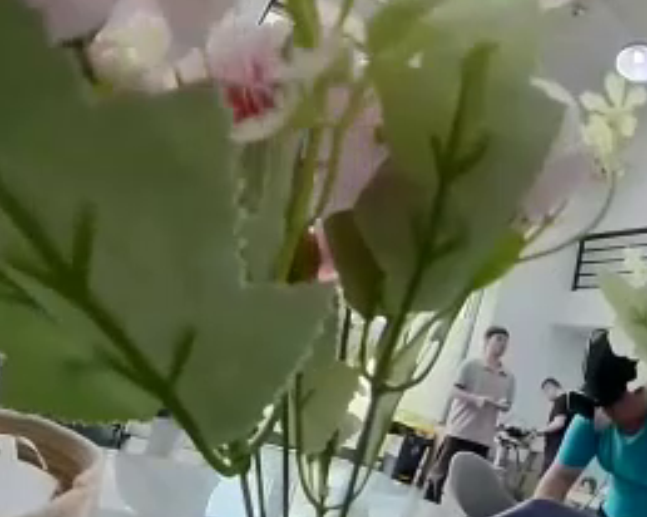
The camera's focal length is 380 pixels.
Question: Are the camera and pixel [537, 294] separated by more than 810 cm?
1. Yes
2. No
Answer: 2

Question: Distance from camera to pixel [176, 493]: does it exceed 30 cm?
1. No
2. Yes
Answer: 2

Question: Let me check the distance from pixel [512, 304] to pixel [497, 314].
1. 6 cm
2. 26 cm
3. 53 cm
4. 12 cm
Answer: 2

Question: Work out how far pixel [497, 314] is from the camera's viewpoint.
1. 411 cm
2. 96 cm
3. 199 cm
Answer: 1

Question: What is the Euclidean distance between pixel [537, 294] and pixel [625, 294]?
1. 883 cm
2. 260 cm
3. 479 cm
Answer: 3

